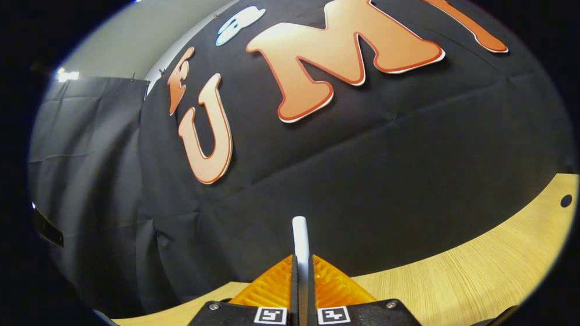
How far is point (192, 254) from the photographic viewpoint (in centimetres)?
49.2

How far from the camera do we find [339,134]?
29.7cm

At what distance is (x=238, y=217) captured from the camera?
0.438 metres

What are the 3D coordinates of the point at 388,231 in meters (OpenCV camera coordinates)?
(0.168, 0.130, 0.267)

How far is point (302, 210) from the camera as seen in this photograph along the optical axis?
0.344m

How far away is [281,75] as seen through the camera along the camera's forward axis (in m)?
0.336

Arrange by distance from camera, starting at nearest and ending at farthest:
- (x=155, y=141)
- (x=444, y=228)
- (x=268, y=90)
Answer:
(x=444, y=228) < (x=268, y=90) < (x=155, y=141)

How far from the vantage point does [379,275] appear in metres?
0.274

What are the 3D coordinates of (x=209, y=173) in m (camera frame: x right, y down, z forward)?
(-0.223, 0.028, 0.480)

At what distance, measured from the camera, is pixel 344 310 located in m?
0.053

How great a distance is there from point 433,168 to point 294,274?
0.860ft

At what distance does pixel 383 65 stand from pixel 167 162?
0.737 m

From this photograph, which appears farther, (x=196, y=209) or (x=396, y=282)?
(x=196, y=209)

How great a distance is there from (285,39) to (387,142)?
322 millimetres

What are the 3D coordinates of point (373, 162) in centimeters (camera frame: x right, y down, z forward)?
(13.2, -0.3, 27.4)

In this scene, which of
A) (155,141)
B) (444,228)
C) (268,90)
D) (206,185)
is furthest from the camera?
(155,141)

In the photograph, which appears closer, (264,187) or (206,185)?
(264,187)

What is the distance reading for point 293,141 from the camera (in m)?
0.339

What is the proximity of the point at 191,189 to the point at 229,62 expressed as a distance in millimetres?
448

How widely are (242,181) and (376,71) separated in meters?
0.372

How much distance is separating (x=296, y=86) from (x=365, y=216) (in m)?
0.292

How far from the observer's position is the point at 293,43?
31.4 centimetres

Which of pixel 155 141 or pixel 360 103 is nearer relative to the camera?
pixel 360 103
